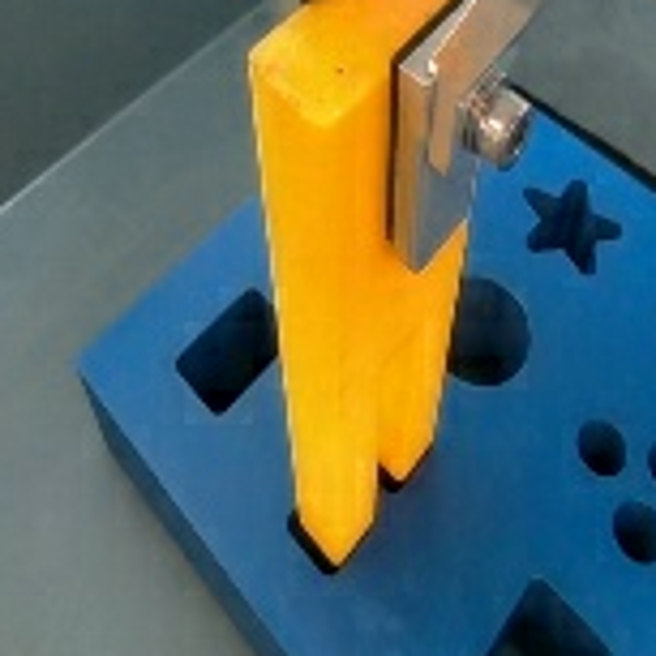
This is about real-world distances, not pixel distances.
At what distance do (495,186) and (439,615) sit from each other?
15.8 cm

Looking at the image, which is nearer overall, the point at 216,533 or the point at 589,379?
the point at 216,533

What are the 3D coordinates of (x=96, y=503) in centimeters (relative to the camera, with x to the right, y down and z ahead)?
(-10.1, 5.8, 29.4)

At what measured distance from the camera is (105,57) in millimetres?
399

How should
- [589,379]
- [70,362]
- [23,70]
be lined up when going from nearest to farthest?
[589,379], [70,362], [23,70]

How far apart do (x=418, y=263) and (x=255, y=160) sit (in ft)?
0.888

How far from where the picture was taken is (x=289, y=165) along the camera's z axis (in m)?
0.121

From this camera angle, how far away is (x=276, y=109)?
11.7 cm

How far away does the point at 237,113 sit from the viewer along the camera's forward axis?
41.4 cm

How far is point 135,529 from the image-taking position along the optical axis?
0.945 feet

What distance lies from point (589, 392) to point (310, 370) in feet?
0.480

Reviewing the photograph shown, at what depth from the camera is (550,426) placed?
0.826 ft

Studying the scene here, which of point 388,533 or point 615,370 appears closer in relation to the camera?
point 388,533

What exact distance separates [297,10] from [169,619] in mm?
207

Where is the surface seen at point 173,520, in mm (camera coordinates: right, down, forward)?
(-60, 56, 262)

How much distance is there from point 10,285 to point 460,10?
0.303 meters

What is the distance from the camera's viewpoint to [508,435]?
0.251 meters

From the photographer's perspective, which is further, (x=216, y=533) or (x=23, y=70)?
(x=23, y=70)

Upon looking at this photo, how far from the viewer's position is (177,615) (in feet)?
0.889

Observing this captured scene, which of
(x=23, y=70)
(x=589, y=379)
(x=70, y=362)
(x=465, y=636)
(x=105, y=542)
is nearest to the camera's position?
(x=465, y=636)

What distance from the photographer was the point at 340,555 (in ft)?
0.743

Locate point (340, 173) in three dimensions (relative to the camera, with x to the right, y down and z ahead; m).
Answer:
(0.002, -0.021, 0.119)

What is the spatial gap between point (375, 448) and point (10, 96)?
0.280 meters
